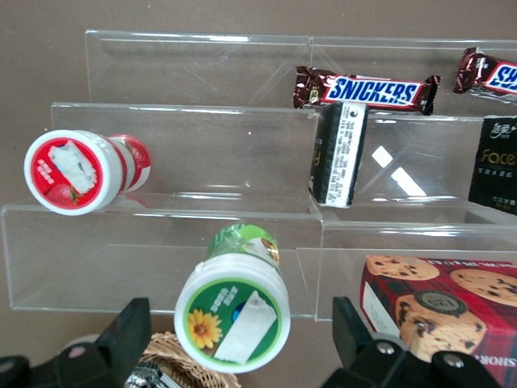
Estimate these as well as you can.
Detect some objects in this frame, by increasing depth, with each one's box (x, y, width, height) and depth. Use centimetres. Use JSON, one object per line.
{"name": "green and white jar", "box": [174, 224, 117, 149], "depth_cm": 14.3}
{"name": "red cookie box", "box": [360, 256, 157, 132], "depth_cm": 16.2}
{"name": "red and white bottle", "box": [24, 129, 127, 87], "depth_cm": 19.4}
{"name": "black face product box", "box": [309, 102, 59, 106], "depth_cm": 21.8}
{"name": "black face product box", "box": [469, 116, 48, 99], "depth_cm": 25.0}
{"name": "Snickers chocolate bar", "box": [453, 48, 64, 55], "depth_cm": 30.3}
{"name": "Snickers chocolate bar", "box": [293, 66, 148, 49], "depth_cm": 31.1}
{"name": "wicker basket", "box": [141, 331, 100, 57], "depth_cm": 35.9}

